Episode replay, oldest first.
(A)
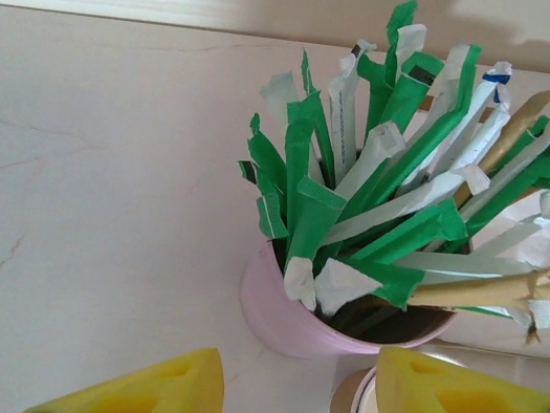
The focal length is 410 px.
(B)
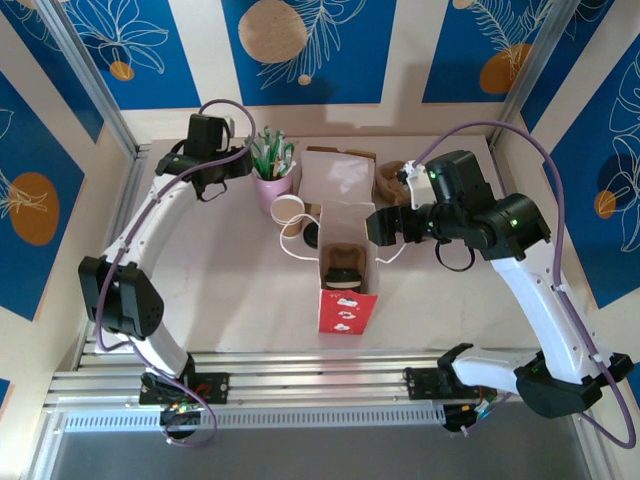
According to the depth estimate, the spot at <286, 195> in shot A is 141 mm from the camera.
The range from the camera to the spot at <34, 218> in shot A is 326 mm.
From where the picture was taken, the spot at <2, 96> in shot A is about 356 mm away.
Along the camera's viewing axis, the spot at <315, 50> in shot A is 431 mm out.
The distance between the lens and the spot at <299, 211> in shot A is 134 mm.
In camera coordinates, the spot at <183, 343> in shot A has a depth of 312 mm.
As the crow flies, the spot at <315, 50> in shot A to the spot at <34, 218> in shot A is 306 mm.
